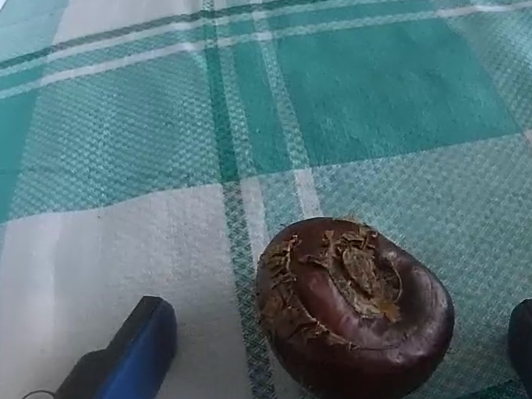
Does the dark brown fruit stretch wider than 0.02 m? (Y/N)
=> Y
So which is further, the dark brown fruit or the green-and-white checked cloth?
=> green-and-white checked cloth
